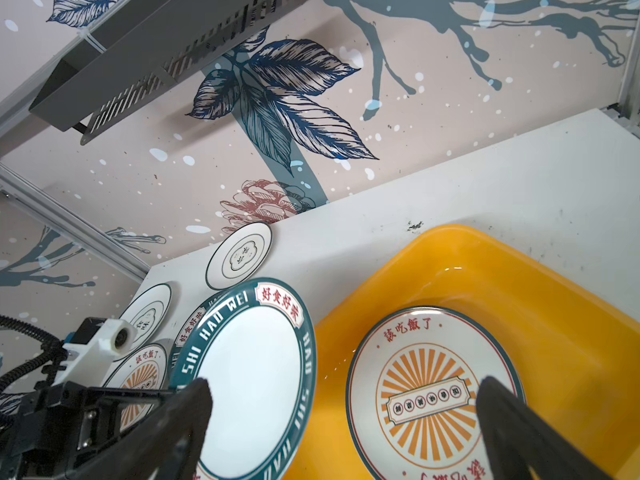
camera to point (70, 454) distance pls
0.242 metres
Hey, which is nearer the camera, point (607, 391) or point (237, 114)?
point (607, 391)
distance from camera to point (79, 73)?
0.334 metres
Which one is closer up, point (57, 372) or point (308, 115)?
point (57, 372)
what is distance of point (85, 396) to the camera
0.269 metres
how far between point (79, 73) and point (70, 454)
0.363 metres
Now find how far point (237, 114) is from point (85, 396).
0.447 metres
